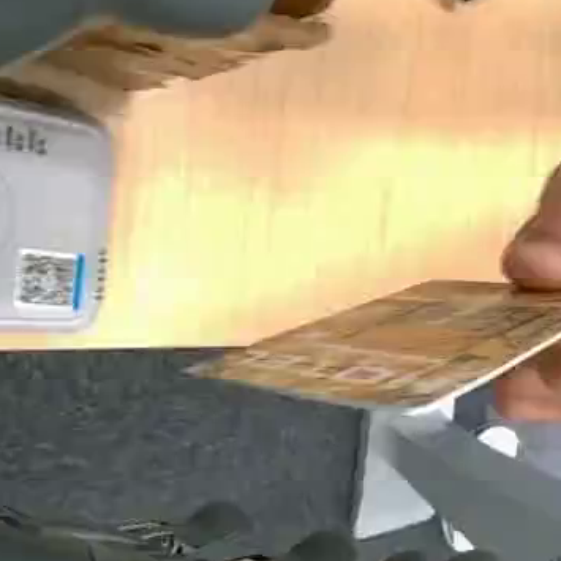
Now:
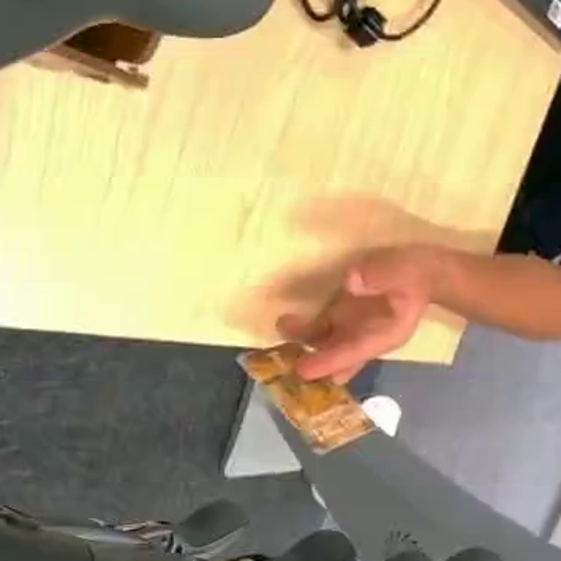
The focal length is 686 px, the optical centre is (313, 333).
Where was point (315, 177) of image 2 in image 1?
[443, 149]
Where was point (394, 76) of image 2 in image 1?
[500, 30]
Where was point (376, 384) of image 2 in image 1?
[488, 415]
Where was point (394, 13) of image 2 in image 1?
out of view
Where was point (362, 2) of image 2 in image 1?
out of view
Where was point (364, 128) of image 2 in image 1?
[481, 90]
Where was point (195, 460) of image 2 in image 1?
[322, 526]
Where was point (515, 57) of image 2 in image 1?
out of view
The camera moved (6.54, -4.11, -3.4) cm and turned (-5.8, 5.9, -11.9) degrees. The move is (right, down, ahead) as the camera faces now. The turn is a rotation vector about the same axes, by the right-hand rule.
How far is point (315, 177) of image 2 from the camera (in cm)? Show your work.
Match in image 1: (443, 149)
Lens distortion: small
Corrected for the turn = (443, 149) rotated by (5.8, -5.9, 11.9) degrees = (417, 101)
Disparity in x = 417 - 315 = 102 px
Pixels from centre = 417 - 313 = 104 px
Depth = (focal length * move right - pixels from centre * move ahead) / disparity = (686 * 6.54 - 104 * (-3.4)) / 102 = (4486.44 - (-353.6)) / 102 = 4840.04 / 102 = 47.5 cm
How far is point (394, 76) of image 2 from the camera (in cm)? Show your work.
Match in image 1: (500, 30)
Lens distortion: small
Corrected for the turn = (500, 30) rotated by (5.8, -5.9, 11.9) degrees = (500, -7)
Disparity in x = 500 - 394 = 106 px
Pixels from centre = 500 - 313 = 187 px
Depth = (focal length * move right - pixels from centre * move ahead) / disparity = (686 * 6.54 - 187 * (-3.4)) / 106 = (4486.44 - (-635.8)) / 106 = 5122.24 / 106 = 48.3 cm
